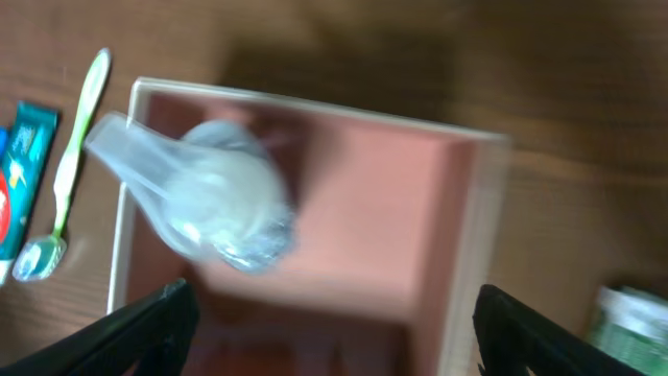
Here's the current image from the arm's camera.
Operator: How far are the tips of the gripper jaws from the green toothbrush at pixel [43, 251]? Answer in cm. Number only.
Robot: 28.0
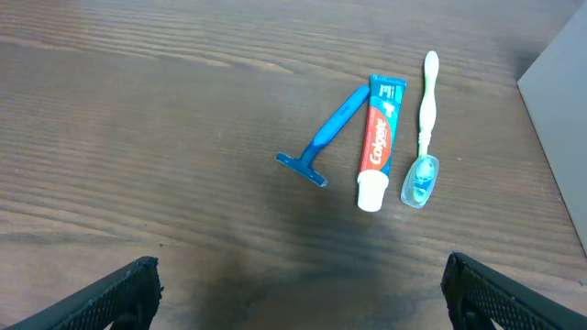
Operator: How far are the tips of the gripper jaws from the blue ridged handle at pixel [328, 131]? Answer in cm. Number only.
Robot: 15.4
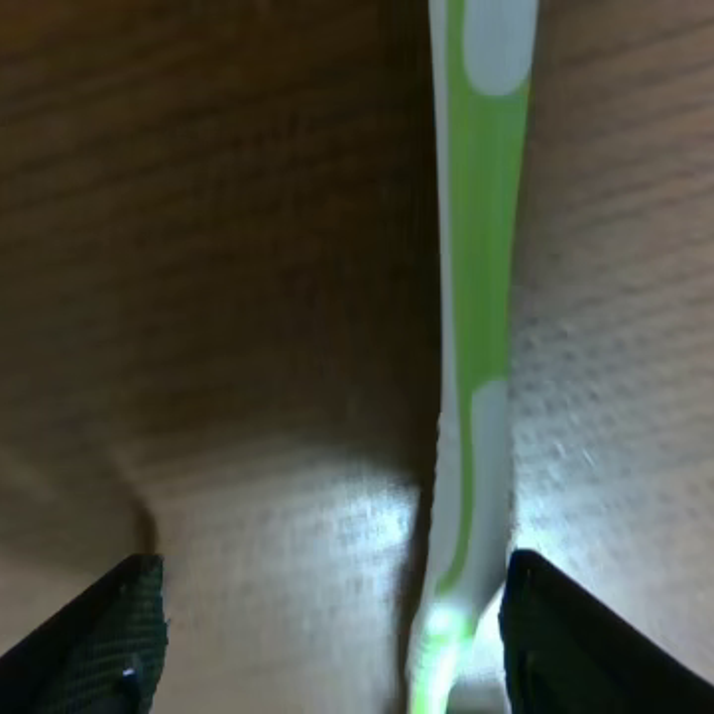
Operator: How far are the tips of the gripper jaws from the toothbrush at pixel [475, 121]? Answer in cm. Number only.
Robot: 6.7
